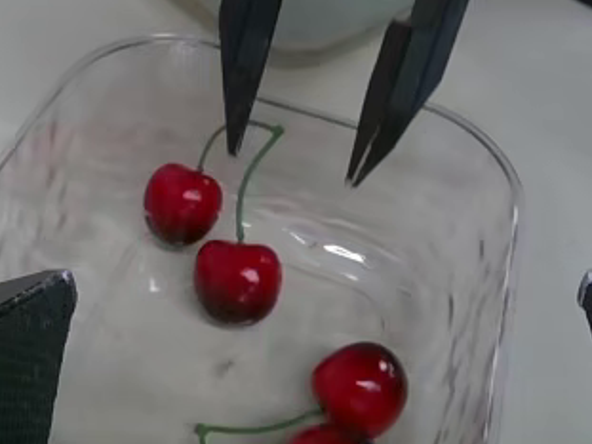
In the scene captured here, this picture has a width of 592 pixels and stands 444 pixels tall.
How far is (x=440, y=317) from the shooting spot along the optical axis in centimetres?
29.1

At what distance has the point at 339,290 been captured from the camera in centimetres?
29.1

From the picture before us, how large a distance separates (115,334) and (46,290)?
0.181m

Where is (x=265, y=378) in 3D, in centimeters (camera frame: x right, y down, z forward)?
(-1.1, 5.5, 26.3)

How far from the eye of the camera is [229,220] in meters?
0.302

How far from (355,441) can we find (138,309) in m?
0.095

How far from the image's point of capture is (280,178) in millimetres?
320

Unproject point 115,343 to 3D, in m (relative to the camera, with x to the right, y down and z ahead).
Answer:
(-0.064, 0.043, 0.262)

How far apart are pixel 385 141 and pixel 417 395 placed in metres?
0.099

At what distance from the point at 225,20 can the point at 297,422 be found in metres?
0.132

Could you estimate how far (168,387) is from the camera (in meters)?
0.256

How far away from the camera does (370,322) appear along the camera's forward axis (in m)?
0.285

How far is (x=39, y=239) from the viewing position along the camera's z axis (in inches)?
11.18

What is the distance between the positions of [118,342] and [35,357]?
0.183 m

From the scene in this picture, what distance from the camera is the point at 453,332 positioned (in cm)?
28.5

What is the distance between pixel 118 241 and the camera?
28.9 centimetres

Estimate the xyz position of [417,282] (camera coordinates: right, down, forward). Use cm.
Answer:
(4.8, 2.4, 30.0)
